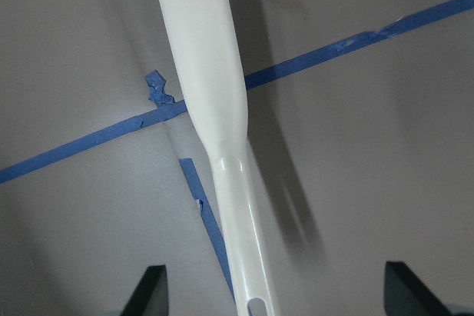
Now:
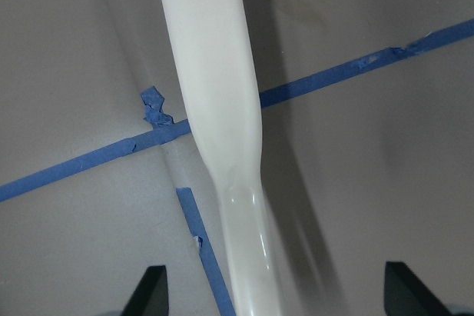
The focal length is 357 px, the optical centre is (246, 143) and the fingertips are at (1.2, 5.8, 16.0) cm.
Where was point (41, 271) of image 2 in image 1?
[68, 229]
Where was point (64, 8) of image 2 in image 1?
[75, 1]
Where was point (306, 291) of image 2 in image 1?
[292, 244]
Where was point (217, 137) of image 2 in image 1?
[209, 116]
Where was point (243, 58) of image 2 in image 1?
[229, 49]
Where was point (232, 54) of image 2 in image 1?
[220, 46]
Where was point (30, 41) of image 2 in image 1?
[46, 32]
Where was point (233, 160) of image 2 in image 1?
[223, 136]
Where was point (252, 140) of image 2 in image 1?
[239, 119]
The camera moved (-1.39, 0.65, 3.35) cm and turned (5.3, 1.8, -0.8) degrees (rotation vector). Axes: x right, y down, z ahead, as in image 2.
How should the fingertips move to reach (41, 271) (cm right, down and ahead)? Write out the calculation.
Match in image 1: (68, 229)
Lens distortion: small
Without the rotation = (68, 229) rotated by (-5.3, -1.8, 0.8) degrees = (47, 264)
Disparity in y = 264 - 271 = -7 px, too small to triangulate
Estimated depth ~ 24.2 cm
Right of the camera ~ -14.0 cm
Down from the camera ~ 8.8 cm
From the fingertips = (right, down, depth) - fingertips = (-14.0, 8.8, 24.2) - (1.2, 5.8, 16.0) = (-15.2, 3.0, 8.2) cm
Between the fingers? no
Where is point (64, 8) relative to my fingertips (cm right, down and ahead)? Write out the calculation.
Match in image 1: (75, 1)
Lens distortion: small
Without the rotation = (75, 1) rotated by (-5.3, -1.8, 0.8) degrees = (69, 34)
Disparity in y = 34 - 8 = 26 px
Pixels from centre = 34 - 143 = -109 px
Depth = (focal length * move down - pixels from centre * move ahead) / disparity = (357 * 0.65 - (-109) * 3.35) / 26 = (232.05 - (-365.15)) / 26 = 597.2 / 26 = 23.0 cm
Right of the camera = (x - centre x) * depth / focal length = (64 - 246) * 23.0 / 357 = -11.7 cm
Down from the camera = (y - centre y) * depth / focal length = (8 - 143) * 23.0 / 357 = -8.7 cm
From the fingertips = (right, down, depth) - fingertips = (-11.7, -8.7, 23.0) - (1.2, 5.8, 16.0) = (-12.9, -14.5, 7.0) cm
Between the fingers? no
